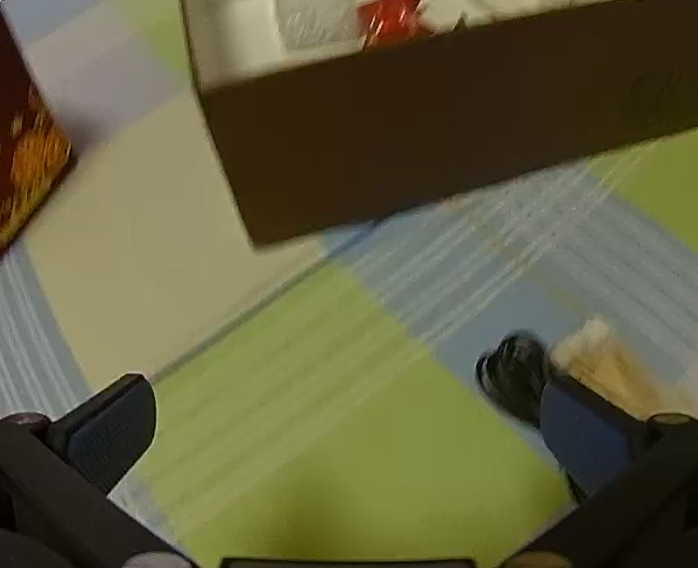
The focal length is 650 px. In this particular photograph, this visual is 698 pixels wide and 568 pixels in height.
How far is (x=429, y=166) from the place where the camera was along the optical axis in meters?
0.331

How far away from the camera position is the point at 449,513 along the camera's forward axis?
0.889 ft

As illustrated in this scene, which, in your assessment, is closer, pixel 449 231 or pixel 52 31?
pixel 449 231

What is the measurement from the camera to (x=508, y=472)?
0.278 metres

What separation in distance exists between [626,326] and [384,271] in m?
0.128

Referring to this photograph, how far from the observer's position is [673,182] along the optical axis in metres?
0.349

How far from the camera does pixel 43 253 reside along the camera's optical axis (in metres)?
0.365

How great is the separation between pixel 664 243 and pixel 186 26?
274 mm

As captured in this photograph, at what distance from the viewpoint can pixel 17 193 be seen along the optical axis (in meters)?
0.355

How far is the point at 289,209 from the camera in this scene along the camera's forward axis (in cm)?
33.0

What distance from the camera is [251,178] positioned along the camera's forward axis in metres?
0.303

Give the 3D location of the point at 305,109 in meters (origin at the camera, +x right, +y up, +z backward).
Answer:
(-0.019, 0.075, -0.275)

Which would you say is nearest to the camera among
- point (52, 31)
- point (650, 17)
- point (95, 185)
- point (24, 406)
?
point (650, 17)

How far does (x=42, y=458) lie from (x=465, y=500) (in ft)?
0.729

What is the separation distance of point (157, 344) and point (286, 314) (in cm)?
6.9

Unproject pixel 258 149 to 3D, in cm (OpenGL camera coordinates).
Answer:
(-4.1, 6.0, -28.8)

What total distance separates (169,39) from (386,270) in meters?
0.267

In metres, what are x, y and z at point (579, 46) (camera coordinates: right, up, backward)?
(0.110, 0.111, -0.282)

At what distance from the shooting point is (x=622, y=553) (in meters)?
0.066

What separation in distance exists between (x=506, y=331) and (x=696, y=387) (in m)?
0.101

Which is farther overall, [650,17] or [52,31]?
[52,31]

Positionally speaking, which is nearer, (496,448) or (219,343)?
(496,448)

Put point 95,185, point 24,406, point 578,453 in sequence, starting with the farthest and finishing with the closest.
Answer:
point 95,185 → point 24,406 → point 578,453
